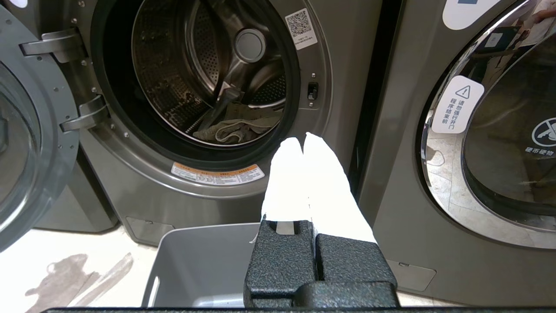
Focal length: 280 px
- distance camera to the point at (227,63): 109cm
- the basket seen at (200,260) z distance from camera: 71cm
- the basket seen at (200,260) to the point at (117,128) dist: 39cm
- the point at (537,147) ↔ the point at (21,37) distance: 94cm
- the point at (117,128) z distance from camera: 70cm
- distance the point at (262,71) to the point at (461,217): 80cm
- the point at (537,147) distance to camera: 49cm
